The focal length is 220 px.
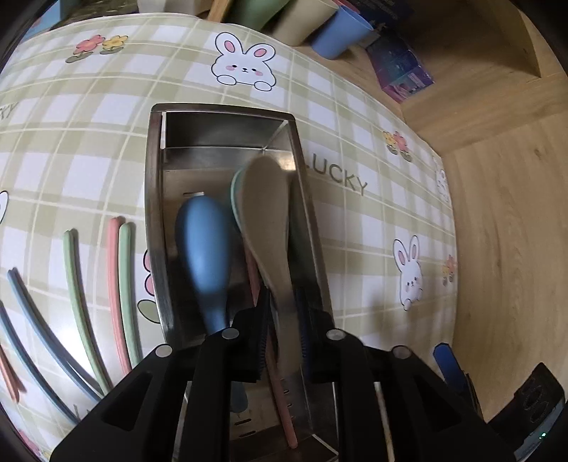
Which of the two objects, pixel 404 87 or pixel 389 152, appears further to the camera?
pixel 404 87

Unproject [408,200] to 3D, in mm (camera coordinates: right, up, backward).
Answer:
(181, 51, -273)

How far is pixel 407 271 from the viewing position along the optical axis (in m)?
0.245

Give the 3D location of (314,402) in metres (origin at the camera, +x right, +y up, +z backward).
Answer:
(0.029, -0.146, -0.150)

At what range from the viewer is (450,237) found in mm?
350

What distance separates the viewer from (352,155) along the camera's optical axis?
0.737ft

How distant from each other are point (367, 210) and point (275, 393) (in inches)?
7.73

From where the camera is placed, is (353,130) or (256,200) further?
(353,130)

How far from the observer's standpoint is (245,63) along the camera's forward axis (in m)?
0.178

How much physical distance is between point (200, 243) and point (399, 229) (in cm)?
23.2

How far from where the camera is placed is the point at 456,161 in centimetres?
36.9

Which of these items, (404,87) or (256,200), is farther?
(404,87)

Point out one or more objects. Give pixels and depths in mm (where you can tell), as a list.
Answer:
- beige spoon (266, 220): 129 mm
- pink handle (280, 402): 139 mm
- long steel tray (227, 142): 149 mm
- mint-green spoon (236, 194)
- blue spoon (206, 249): 121 mm
- green-and-white checked tablecloth (89, 142)

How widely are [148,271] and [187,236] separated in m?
0.037

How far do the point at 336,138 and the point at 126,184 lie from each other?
205 mm

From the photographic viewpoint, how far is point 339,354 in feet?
0.225

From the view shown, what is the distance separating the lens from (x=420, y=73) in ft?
0.924

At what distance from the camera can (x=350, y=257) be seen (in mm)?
197
